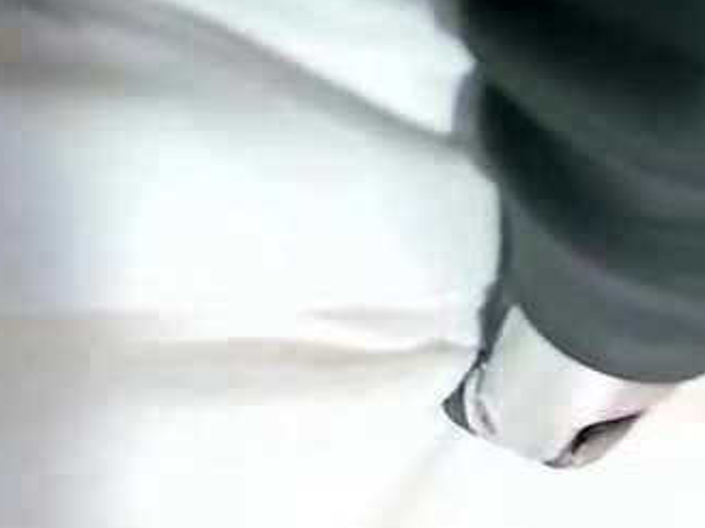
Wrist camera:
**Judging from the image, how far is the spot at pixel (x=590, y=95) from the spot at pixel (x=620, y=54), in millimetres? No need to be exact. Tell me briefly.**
Around 8 mm.

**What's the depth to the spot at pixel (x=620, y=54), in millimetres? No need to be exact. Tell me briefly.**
90 mm from the camera.

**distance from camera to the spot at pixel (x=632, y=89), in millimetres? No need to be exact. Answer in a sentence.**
The camera is 92 mm from the spot at pixel (x=632, y=89).

